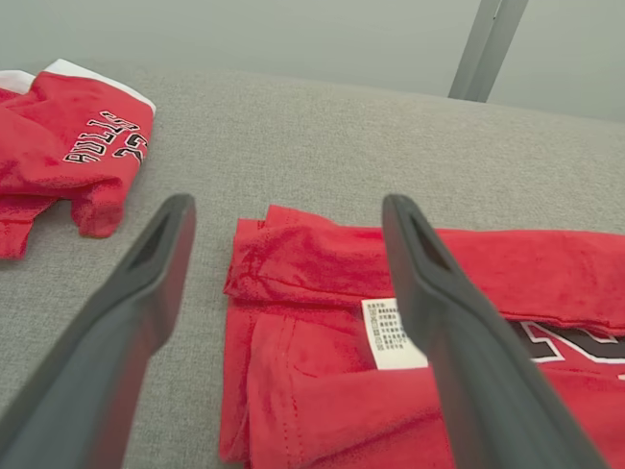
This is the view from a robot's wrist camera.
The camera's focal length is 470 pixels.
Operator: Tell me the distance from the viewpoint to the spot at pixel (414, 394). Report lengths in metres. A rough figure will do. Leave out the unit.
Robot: 0.20
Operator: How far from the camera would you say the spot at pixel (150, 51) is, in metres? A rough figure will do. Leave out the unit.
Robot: 0.75
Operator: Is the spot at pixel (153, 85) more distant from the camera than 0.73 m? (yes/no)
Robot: No.
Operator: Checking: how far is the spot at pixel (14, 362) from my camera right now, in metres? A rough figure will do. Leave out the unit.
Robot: 0.21
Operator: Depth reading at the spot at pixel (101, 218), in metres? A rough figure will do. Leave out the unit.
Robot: 0.25
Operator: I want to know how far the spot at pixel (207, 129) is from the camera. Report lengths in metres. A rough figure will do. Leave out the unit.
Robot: 0.37
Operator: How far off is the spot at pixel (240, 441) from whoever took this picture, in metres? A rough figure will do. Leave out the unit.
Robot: 0.17
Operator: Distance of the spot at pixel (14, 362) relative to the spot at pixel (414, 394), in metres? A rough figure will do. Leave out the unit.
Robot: 0.17
